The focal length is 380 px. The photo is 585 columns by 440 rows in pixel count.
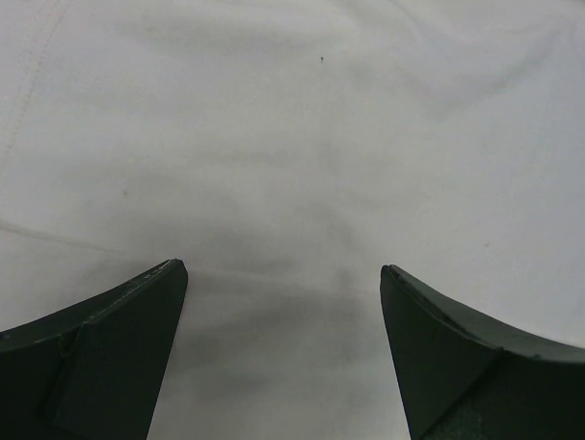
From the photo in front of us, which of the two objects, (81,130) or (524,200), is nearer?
(81,130)

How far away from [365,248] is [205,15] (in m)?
0.13

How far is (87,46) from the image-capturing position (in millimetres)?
149

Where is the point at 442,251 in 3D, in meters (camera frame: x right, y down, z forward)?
(0.078, 0.016, 0.196)

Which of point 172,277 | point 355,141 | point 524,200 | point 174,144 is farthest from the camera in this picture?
point 524,200

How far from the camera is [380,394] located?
18.2 centimetres

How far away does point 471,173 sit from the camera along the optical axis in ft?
0.67

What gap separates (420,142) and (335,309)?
9.5 centimetres

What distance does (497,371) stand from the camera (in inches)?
2.49

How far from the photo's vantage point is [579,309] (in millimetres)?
225

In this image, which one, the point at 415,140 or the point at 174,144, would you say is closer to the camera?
the point at 174,144

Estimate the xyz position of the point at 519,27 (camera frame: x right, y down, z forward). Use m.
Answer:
(0.132, -0.111, 0.219)

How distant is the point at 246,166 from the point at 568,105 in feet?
0.67

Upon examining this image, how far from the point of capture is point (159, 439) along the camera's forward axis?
15.1 centimetres

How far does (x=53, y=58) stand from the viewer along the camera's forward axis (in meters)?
0.14

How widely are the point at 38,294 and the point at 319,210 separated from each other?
11.8 centimetres

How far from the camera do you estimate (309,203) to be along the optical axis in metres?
0.17

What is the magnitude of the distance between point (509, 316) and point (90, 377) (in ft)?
0.69

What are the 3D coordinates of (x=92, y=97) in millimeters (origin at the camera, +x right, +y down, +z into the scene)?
(-79, -48, 149)

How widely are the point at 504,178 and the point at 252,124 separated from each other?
0.475 ft

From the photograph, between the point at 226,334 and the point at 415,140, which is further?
the point at 415,140

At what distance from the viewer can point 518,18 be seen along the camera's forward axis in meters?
0.22

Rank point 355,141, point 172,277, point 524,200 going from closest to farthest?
point 172,277 → point 355,141 → point 524,200
